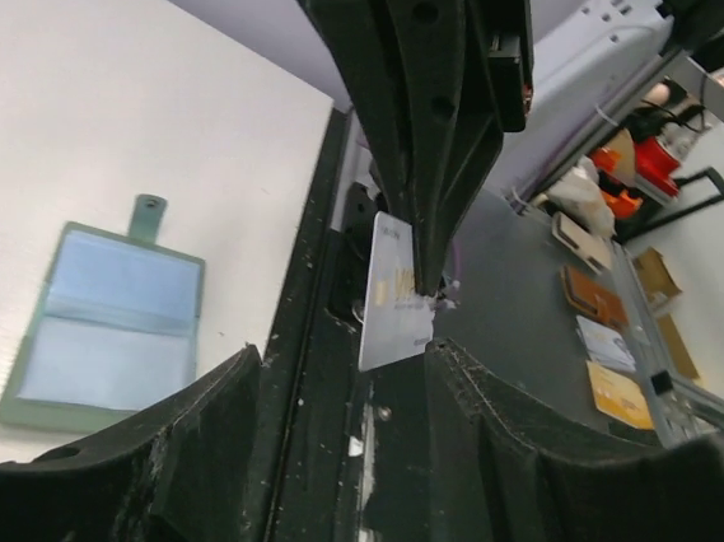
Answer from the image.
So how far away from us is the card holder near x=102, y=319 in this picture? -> Maybe 12.9 inches.
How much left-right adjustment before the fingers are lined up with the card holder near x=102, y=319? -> Should be 6.6 inches to the left.
